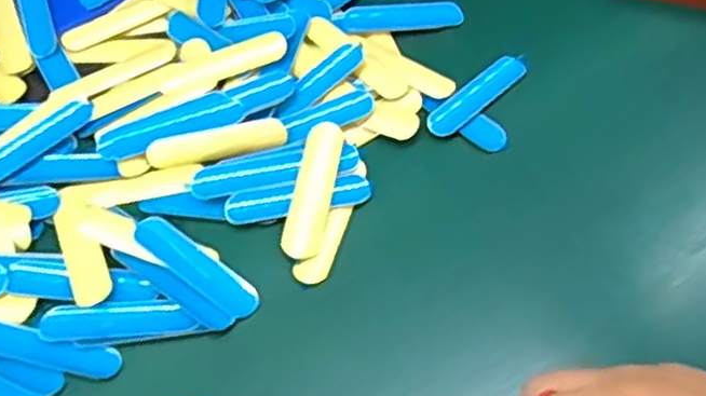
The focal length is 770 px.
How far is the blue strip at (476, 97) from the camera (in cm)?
37.2
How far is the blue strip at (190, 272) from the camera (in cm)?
32.0
